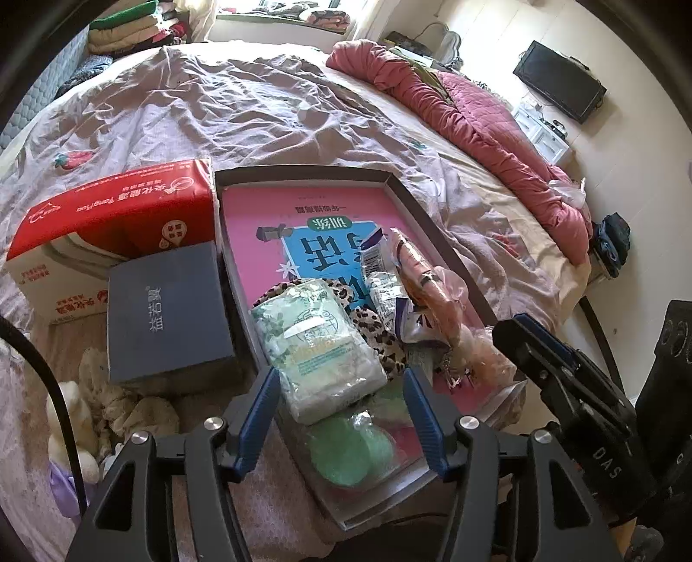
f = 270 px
> depth of point <377, 313>
0.19 metres
> Give the depth of point <464, 203> relative to the camera.
0.39 metres
> Does point <170, 310> fall at a range of less than 0.17 metres from the camera?
yes
> what's the real distance point <377, 313> to point <464, 203>
0.32 metres
> Checking: how far is point <498, 300> from point <141, 410>?
0.38 metres
